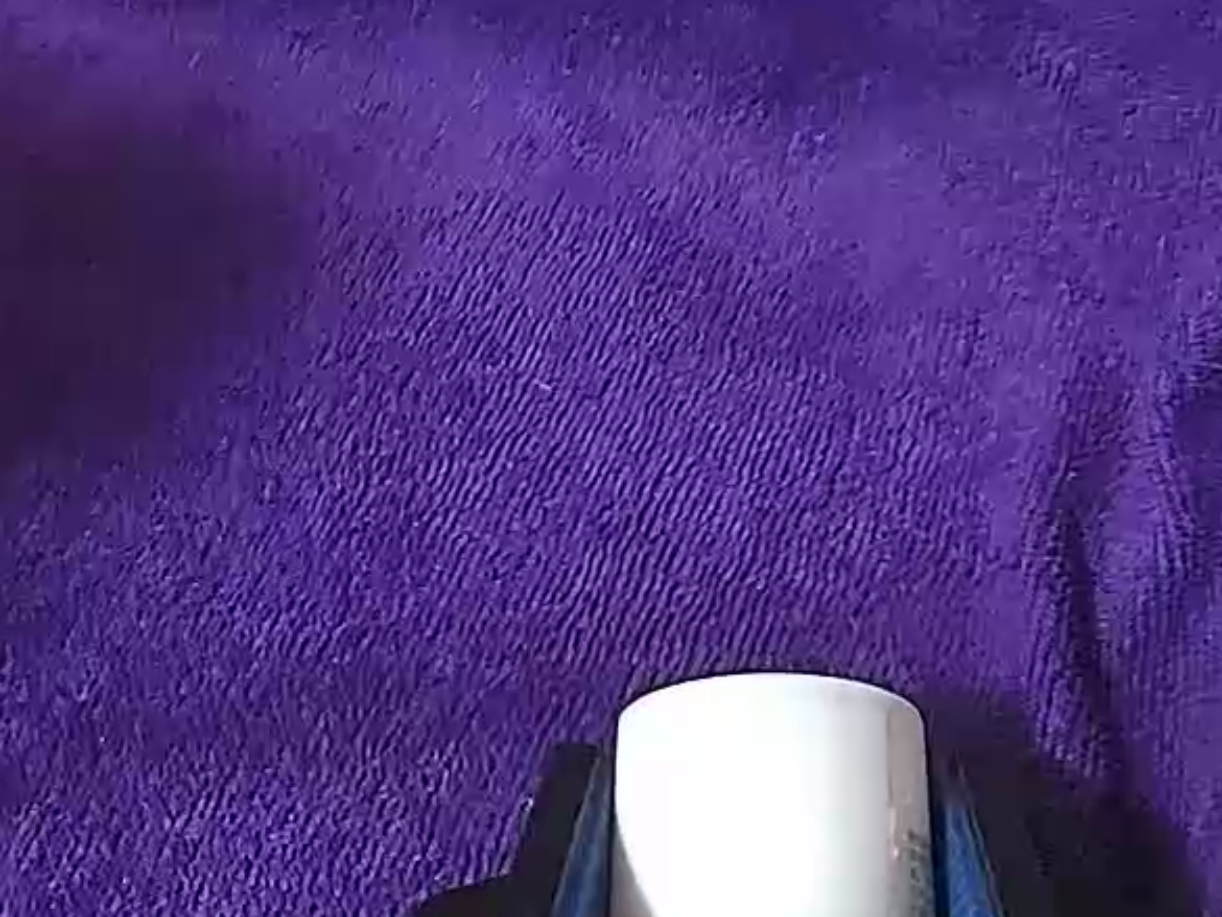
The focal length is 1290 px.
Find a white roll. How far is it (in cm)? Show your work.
Pixel: (769, 807)
Endpoints: (615, 874), (932, 874)
Span in the image = 932 - 615 = 317 px
Real span ≈ 2.6 cm
Depth = focal length × real span / span in the image = 1290 × 2.6 / 317 = 10.6 cm
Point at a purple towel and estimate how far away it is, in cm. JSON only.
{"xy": [306, 316], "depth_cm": 16.2}
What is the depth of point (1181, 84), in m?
0.147
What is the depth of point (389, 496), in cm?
14.8
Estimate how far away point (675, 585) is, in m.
0.141
